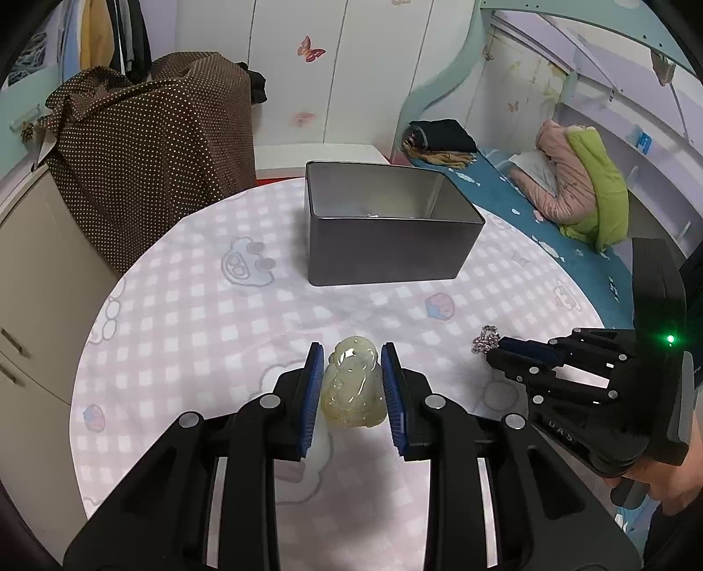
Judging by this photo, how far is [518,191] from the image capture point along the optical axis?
3.779 ft

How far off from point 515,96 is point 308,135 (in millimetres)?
1270

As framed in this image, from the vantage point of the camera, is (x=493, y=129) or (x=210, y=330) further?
(x=493, y=129)

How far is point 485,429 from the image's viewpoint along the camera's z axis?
2.69 inches

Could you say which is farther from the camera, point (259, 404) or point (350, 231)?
point (350, 231)

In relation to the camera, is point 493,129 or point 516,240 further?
point 493,129

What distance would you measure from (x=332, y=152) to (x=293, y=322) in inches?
45.25

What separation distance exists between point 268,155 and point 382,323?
112.8 centimetres

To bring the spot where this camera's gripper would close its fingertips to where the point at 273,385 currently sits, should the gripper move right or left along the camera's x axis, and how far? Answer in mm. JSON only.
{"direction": "left", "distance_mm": 51}

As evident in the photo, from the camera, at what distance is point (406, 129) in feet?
3.894

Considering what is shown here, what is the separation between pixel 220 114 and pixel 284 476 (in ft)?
2.394

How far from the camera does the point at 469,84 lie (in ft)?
3.498

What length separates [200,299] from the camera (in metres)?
0.195

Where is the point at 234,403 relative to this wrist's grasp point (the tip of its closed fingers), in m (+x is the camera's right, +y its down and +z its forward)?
(-0.074, 0.042, 0.018)

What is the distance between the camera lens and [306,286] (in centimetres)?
22.0

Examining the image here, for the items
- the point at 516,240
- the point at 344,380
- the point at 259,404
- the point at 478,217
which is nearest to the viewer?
the point at 259,404

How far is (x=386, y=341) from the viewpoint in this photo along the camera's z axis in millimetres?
196

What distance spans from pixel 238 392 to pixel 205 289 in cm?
9.4

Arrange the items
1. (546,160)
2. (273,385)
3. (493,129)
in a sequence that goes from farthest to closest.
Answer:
1. (493,129)
2. (546,160)
3. (273,385)

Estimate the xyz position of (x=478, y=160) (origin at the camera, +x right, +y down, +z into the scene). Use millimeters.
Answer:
(726, -705, 1313)

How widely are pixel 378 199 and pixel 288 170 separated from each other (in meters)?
0.870

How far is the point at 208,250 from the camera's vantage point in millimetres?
231

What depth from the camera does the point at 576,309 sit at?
247 millimetres

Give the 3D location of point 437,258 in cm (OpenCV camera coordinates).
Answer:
(7.3, -2.1, 22.2)

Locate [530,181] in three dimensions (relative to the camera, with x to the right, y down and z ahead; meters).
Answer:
(0.897, -0.513, 1.074)

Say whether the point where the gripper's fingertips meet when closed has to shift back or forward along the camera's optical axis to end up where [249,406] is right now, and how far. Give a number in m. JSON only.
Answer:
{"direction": "back", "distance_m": 0.057}

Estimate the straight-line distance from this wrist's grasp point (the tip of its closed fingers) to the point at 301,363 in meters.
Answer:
0.059
